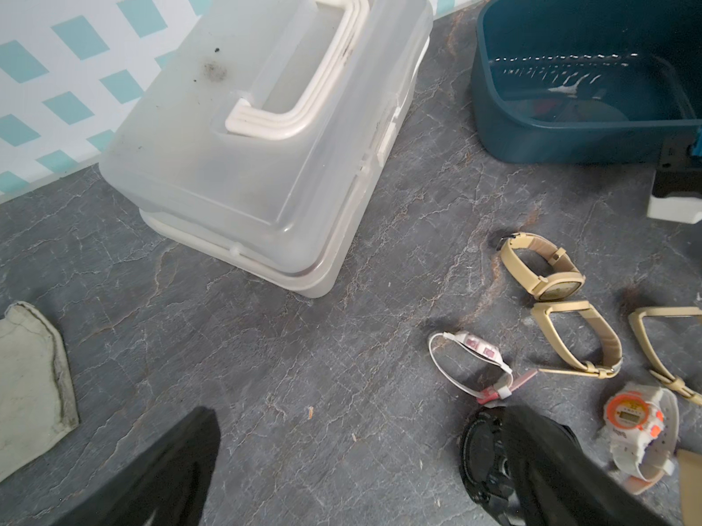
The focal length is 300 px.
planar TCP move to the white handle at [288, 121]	left: 4.0 centimeters; up: 7.6 centimeters
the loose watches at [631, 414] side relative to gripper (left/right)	right
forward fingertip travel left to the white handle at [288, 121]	13.2 centimeters
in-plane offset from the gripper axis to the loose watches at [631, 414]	right: 19.8 centimeters; down: 10.2 centimeters
